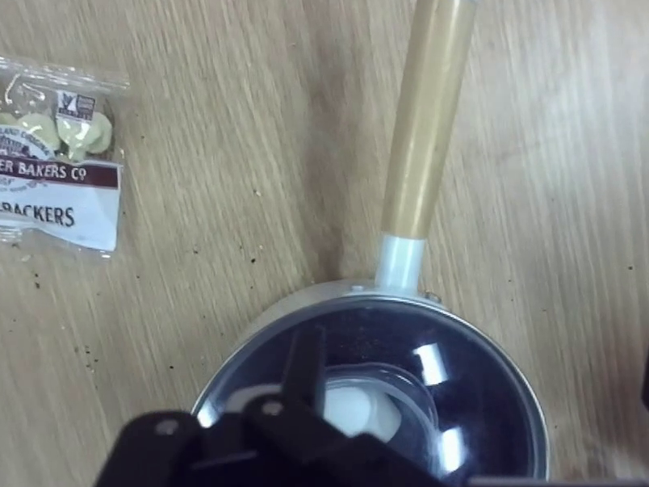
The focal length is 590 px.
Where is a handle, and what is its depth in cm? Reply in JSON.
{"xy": [428, 119], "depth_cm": 24.8}
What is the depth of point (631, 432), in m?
0.37
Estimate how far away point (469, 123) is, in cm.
33.6
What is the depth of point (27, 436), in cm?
33.0
